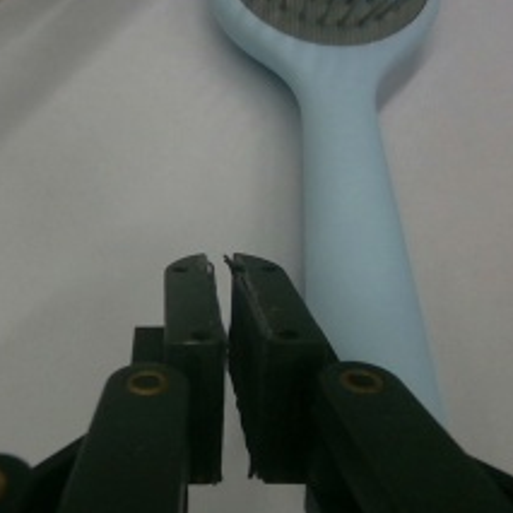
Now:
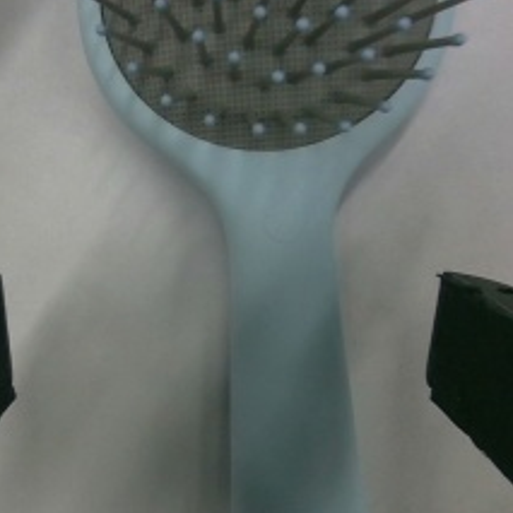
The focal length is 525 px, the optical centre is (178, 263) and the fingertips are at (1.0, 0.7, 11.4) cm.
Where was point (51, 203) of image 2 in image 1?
[162, 100]
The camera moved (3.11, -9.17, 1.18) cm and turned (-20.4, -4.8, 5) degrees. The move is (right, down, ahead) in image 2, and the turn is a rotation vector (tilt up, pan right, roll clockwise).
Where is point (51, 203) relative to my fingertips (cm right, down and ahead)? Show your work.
Same point in image 1: (162, 100)
Lens distortion: small
Without the rotation = (162, 100) rotated by (20.4, 4.8, -5) degrees = (181, -141)
Shift in y = -141 - 203 = -344 px
Pixels from centre = -141 - 263 = -404 px
Depth = (focal length · move down - pixels from centre · move ahead) / shift = (525 · (-9.17) - (-404) · 1.18) / (-344) = (-4814.25 - (-476.72)) / (-344) = -4337.53 / (-344) = 12.6 cm
Right of the camera = (x - centre x) · depth / focal length = (51 - 178) · 12.6 / 525 = -3.0 cm
Down from the camera = (y - centre y) · depth / focal length = (203 - 263) · 12.6 / 525 = -1.4 cm
From the fingertips = (right, down, depth) - fingertips = (-3.0, -1.4, 12.6) - (1.0, 0.7, 11.4) = (-4.0, -2.1, 1.2) cm
Between the fingers? no
